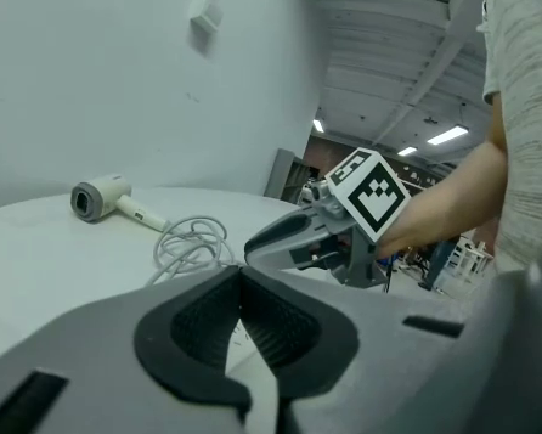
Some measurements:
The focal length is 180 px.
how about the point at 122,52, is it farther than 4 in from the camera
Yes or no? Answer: yes
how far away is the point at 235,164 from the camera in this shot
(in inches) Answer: ~35.0 in
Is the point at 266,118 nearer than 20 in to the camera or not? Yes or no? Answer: no
